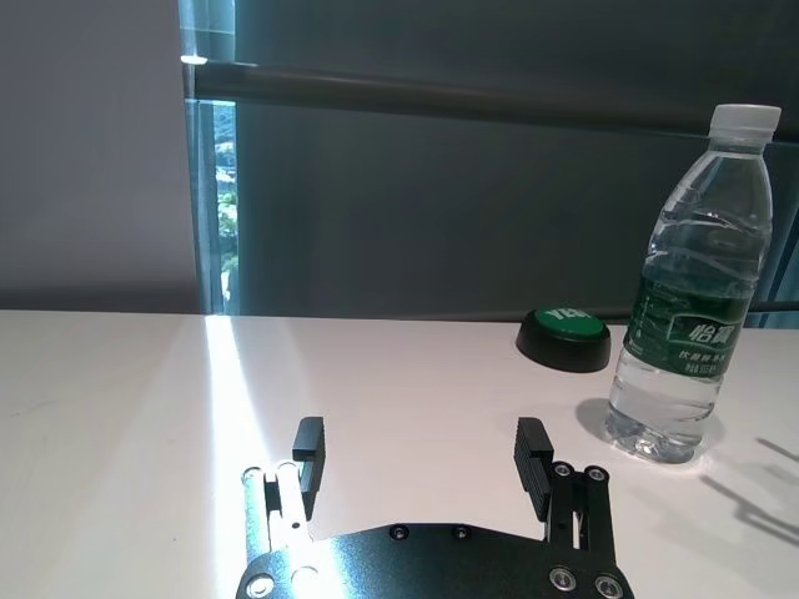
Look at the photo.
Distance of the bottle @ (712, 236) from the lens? Roughly 27.4 cm.
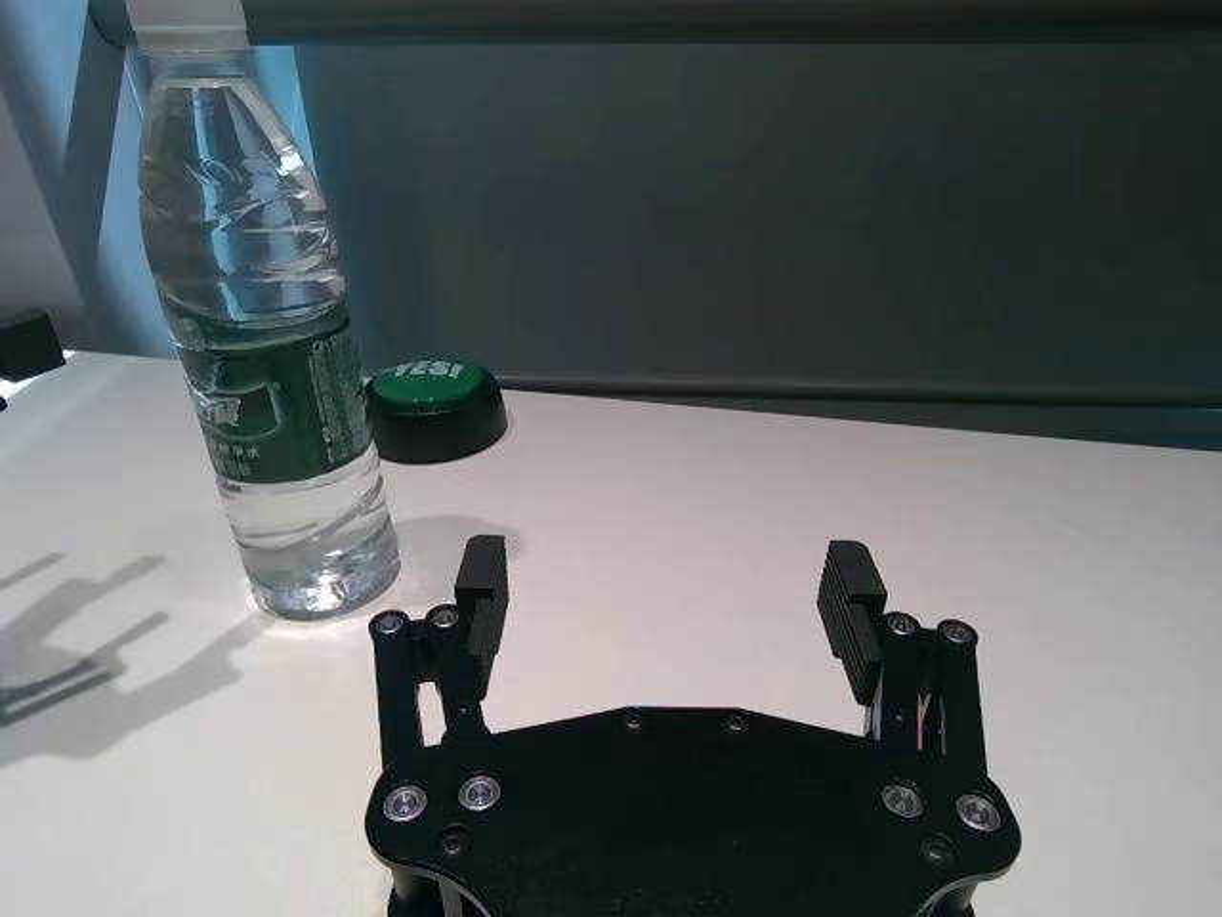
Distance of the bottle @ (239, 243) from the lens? Roughly 23.6 cm.
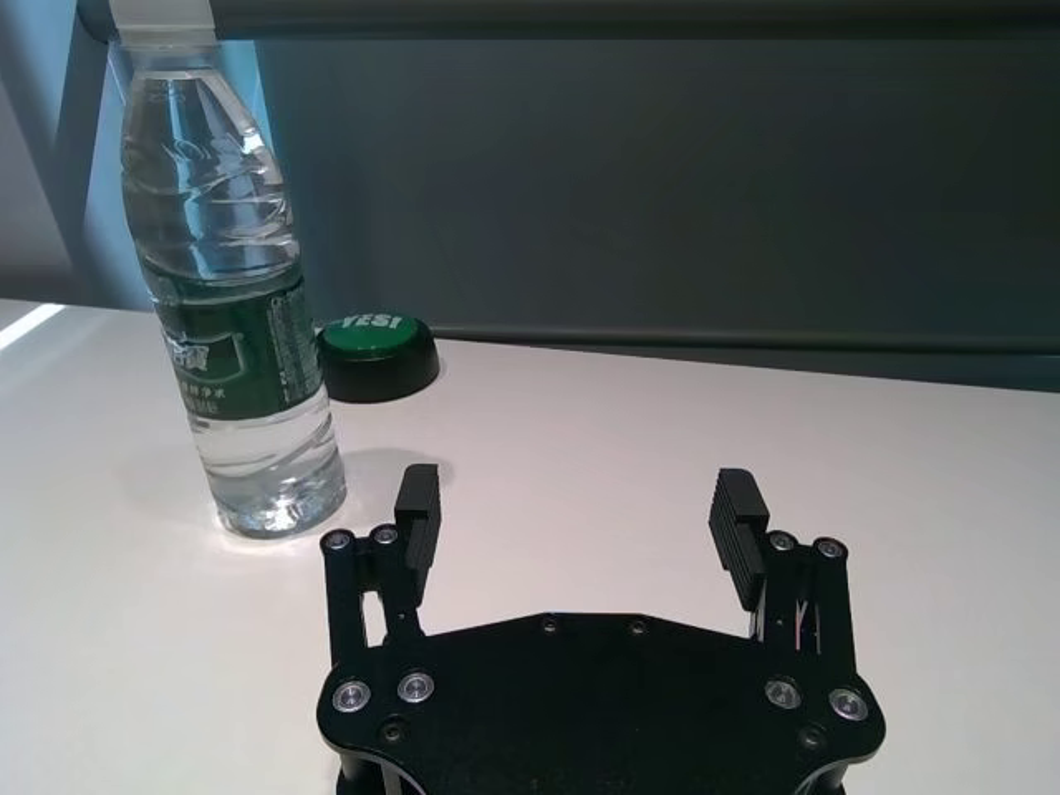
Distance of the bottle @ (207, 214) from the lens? Roughly 23.7 cm.
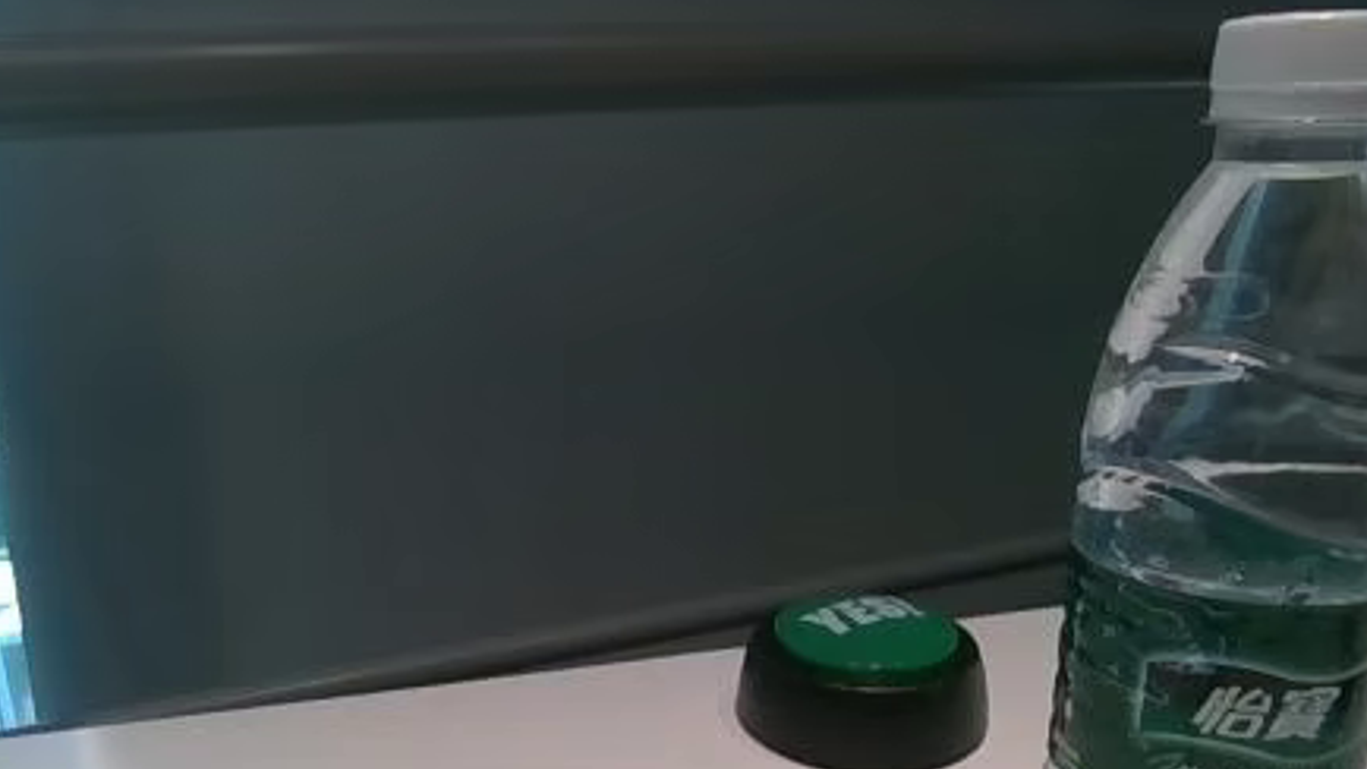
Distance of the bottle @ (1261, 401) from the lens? Roughly 23.4 cm.
